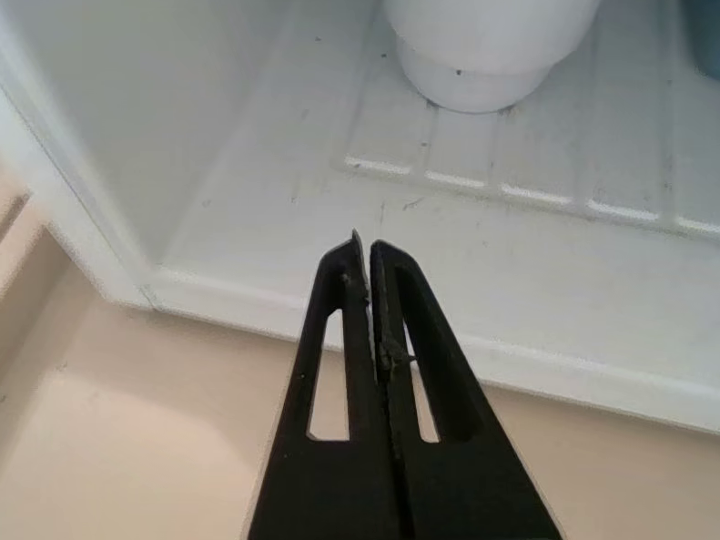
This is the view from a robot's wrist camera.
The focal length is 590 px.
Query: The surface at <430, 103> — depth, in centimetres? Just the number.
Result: 25.0
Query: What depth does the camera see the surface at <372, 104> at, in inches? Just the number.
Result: 9.9
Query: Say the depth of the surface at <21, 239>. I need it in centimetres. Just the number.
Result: 24.8
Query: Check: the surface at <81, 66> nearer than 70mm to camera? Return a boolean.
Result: False
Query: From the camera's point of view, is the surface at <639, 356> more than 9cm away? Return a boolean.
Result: True
